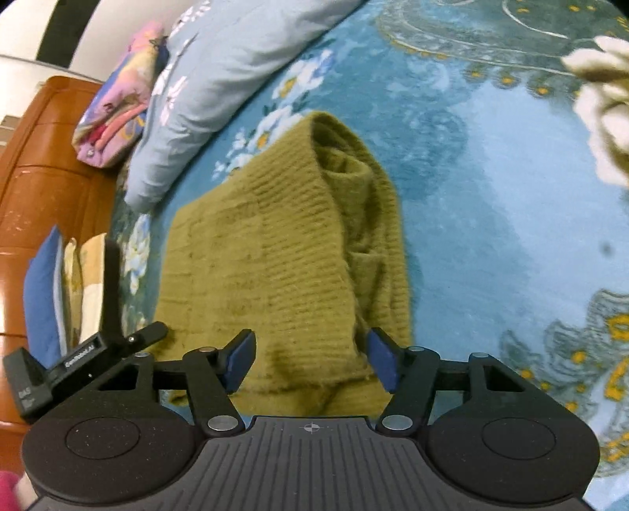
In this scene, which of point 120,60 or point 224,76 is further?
point 120,60

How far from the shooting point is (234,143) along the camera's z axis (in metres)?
0.379

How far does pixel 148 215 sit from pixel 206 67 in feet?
1.213

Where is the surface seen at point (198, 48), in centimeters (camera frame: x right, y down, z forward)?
(-25.2, -49.5, 48.8)

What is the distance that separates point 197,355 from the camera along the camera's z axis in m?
0.088

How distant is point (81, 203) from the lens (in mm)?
844

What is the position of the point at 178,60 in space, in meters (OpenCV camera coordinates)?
(-0.338, -0.533, 0.556)

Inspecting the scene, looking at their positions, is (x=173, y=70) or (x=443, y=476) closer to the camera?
(x=443, y=476)

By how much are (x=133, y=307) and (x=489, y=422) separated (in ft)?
2.337

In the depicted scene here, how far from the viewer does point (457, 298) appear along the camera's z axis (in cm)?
16.0

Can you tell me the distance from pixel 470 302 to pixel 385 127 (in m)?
0.150

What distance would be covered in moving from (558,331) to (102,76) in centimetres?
217.3

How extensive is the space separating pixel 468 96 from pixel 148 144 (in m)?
0.557

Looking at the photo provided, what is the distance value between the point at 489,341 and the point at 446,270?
51 millimetres

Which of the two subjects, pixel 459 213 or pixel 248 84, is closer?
pixel 459 213

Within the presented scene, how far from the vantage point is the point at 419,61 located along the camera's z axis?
194 mm

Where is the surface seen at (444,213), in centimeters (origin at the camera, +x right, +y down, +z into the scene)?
(8.5, -3.6, 17.3)

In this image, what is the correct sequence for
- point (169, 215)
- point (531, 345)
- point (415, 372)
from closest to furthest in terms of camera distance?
1. point (415, 372)
2. point (531, 345)
3. point (169, 215)

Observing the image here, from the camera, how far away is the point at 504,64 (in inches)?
5.58

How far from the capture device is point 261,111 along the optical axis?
1.135ft

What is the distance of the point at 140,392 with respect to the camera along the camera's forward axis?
0.062m

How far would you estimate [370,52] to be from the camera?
23.1 centimetres

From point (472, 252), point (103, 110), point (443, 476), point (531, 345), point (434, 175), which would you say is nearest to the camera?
point (443, 476)
